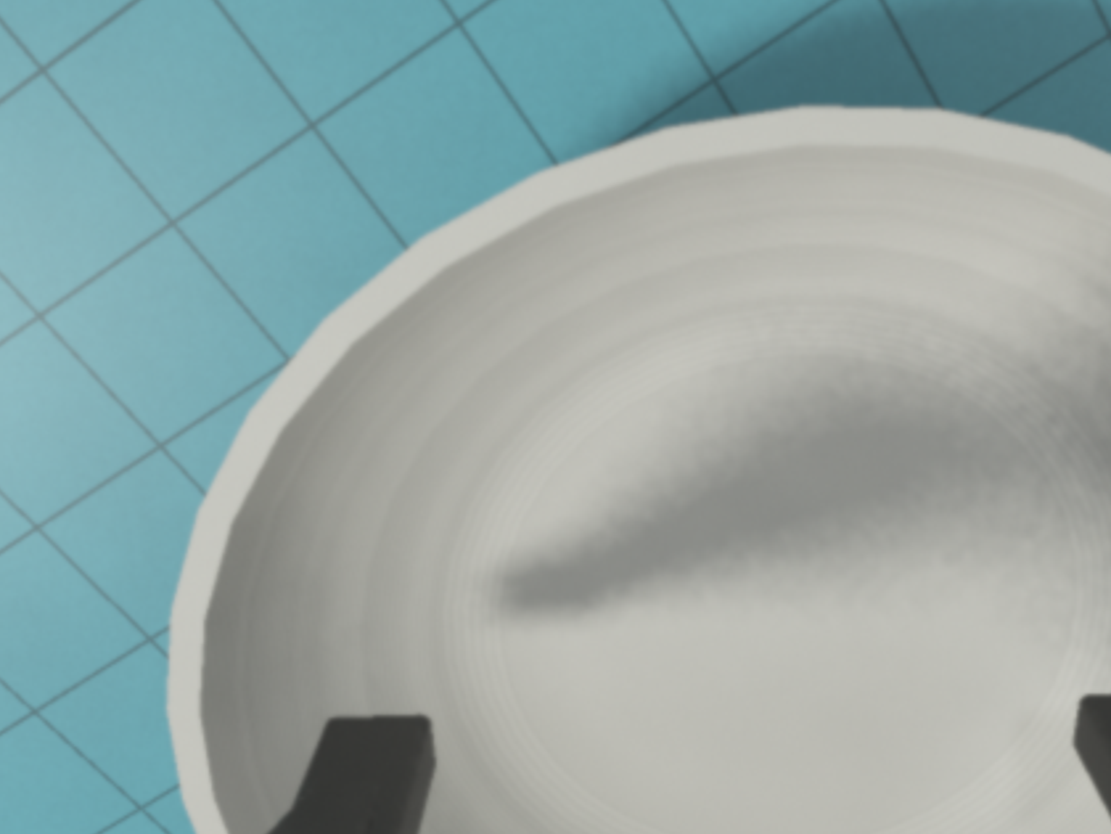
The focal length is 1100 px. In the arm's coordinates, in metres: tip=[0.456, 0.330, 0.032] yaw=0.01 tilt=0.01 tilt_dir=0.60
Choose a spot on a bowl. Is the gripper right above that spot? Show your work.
Bowl: pixel (808, 565)
Where the gripper would land: (741, 623)
Gap right in the image ≈ 0.008 m
Gap up in the image ≈ 0.008 m
Image right, in the arm's axes = (cos(yaw), sin(yaw)) = (cos(0.01), sin(0.01)) = (1.000, 0.010)
Image up, in the arm's axes = (-sin(yaw), cos(yaw)) = (-0.010, 1.000)
Move = gap right × image right + gap up × image up = 0.008 × (1.000, 0.010) + 0.008 × (-0.010, 1.000) = (0.008, 0.008) m
New position = tip + move = (0.456, 0.330) + (0.008, 0.008) = (0.464, 0.338) m
Distance to move = √(0.008² + 0.008²) = 0.011 m
Lined up (within 0.02 m)? 0.011 < 0.02, so yes
